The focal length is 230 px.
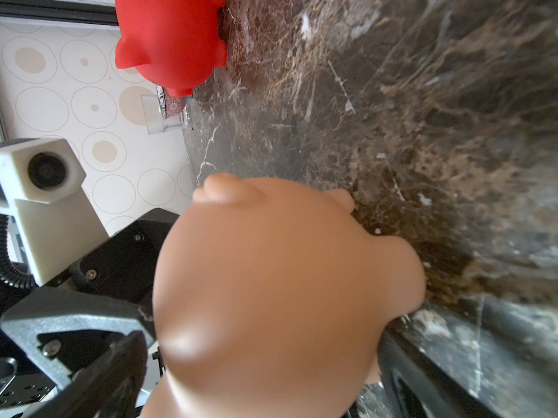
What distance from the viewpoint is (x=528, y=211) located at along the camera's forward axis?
0.254ft

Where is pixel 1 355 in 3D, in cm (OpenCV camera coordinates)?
(-21.7, 10.6, 16.6)

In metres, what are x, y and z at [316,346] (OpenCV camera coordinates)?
(0.013, 0.046, 0.085)

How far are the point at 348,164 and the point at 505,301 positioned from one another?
8.2 cm

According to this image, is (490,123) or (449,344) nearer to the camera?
(490,123)

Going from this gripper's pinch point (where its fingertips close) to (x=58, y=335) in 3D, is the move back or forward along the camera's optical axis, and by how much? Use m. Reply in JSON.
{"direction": "forward", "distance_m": 0.019}

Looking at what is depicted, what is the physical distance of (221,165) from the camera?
36.0 centimetres

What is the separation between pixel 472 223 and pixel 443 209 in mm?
10

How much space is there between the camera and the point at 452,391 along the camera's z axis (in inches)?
2.66

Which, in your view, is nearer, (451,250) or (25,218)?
(451,250)

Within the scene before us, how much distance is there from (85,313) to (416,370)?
0.135 meters

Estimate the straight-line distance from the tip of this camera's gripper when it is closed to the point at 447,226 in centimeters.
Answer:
8.5

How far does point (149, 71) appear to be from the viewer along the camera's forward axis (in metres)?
0.234

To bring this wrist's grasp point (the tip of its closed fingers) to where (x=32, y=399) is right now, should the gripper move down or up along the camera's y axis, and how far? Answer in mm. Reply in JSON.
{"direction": "down", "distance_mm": 111}

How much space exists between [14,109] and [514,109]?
2.869 feet

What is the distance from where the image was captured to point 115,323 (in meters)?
0.101

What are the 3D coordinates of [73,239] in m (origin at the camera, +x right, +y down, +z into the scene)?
(-0.139, 0.019, 0.147)

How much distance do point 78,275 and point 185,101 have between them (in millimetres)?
380

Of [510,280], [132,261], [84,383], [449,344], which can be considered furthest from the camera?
[132,261]

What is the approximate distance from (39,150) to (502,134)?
8.48 inches

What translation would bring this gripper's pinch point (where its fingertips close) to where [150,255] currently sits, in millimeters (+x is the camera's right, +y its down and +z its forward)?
(-99, -14, 90)

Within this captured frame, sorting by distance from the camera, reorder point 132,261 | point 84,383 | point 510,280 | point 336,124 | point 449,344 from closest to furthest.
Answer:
point 84,383 → point 510,280 → point 449,344 → point 336,124 → point 132,261

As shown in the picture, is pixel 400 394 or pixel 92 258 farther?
pixel 92 258

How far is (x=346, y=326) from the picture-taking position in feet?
0.289

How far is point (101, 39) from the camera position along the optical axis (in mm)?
603

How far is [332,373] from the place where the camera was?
0.087 metres

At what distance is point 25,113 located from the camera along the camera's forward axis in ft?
1.755
